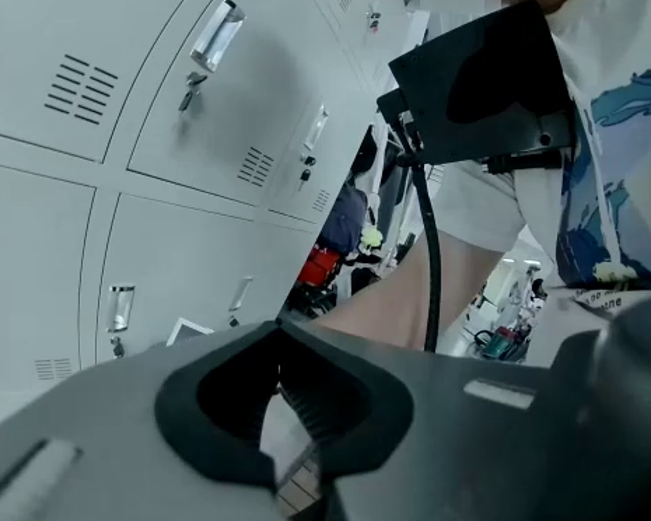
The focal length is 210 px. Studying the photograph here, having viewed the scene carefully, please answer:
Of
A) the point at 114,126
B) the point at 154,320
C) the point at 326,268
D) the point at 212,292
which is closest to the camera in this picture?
the point at 114,126

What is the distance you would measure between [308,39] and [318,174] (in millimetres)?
311

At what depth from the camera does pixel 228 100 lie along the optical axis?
0.746 feet

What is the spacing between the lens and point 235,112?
0.817ft

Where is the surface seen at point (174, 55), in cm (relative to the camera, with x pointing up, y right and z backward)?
(23.9, -16.7, -13.3)

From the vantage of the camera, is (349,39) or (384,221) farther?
(384,221)

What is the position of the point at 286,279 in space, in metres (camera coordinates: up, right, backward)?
(-0.062, -0.122, -0.666)

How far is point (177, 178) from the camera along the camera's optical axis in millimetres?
232

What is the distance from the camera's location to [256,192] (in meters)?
0.376

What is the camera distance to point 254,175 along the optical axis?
0.346 metres

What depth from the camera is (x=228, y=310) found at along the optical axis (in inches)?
19.64

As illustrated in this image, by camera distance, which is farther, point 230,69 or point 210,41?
point 230,69

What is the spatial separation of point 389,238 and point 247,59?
4.617ft

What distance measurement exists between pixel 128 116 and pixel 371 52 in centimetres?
63.7

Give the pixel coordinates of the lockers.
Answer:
(13, 104)

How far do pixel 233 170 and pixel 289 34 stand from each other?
0.864 feet

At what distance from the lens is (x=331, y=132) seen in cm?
46.9

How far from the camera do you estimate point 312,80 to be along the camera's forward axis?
1.088 feet
